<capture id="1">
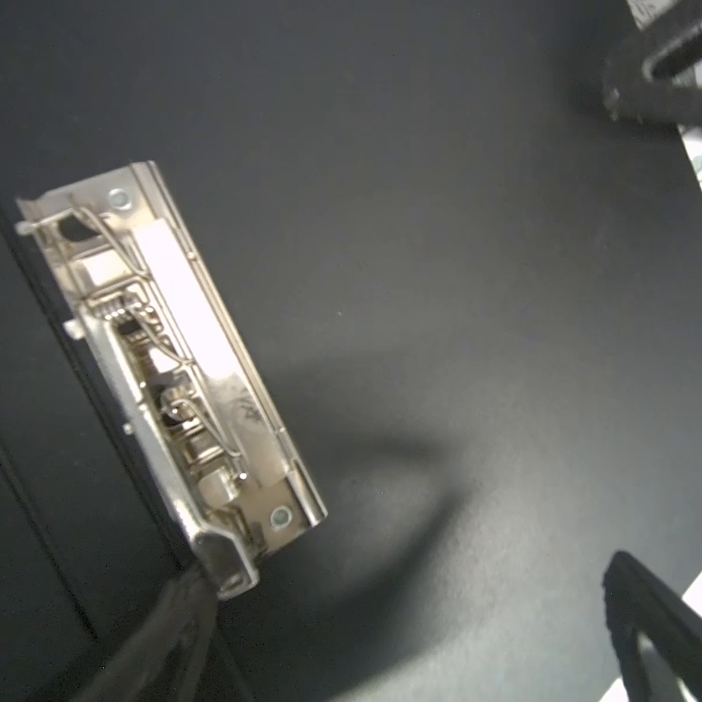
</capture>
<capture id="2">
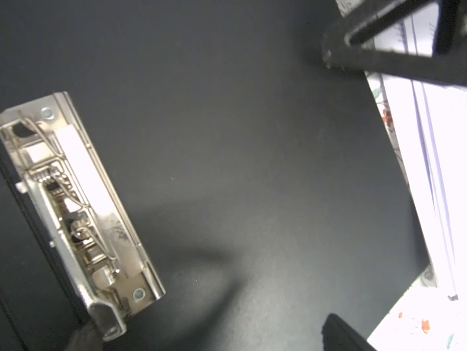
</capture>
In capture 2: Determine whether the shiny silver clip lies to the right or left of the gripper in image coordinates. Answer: Left
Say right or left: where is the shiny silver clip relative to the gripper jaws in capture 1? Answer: Left
